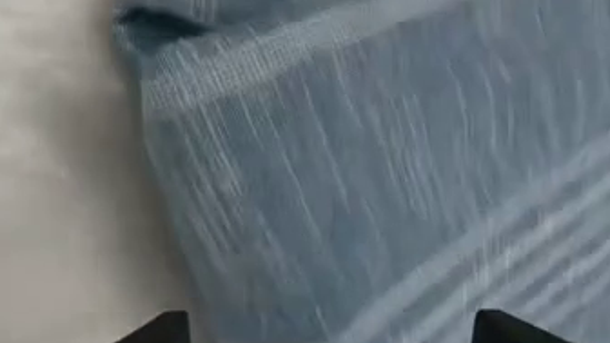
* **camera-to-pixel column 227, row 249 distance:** 15 centimeters
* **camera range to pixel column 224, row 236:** 15 centimeters
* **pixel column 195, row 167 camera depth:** 14 centimeters
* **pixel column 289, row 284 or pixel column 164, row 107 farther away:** pixel column 289, row 284
